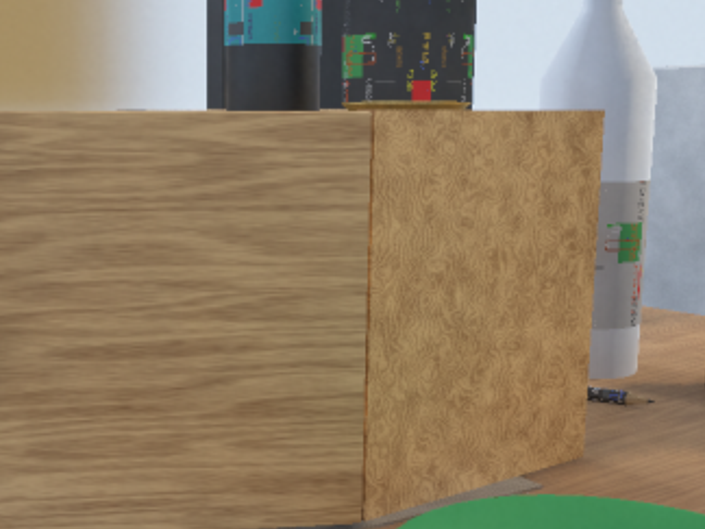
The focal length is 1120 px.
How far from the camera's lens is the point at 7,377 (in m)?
0.508

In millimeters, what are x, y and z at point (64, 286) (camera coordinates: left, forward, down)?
(134, 509, 10)

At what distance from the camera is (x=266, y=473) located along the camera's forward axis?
548 millimetres

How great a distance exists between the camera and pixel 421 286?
584 mm

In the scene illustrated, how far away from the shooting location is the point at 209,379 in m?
0.534

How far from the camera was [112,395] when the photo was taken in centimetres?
52.2

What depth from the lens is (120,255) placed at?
515 millimetres

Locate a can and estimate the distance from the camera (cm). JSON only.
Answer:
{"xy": [410, 7], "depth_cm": 62.4}

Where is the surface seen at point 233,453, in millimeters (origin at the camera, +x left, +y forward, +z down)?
(58, 542, 92)

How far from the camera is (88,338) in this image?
51.5 cm

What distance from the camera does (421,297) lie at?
1.919 feet
